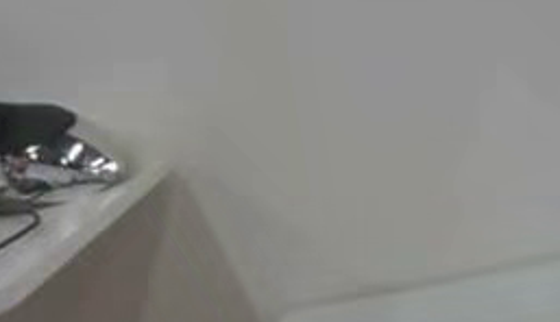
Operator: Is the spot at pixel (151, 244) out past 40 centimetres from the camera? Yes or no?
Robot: yes
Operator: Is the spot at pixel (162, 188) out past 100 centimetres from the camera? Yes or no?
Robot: no
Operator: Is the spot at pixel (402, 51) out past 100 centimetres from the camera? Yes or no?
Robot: no
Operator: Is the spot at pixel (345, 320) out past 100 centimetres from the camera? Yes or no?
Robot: no
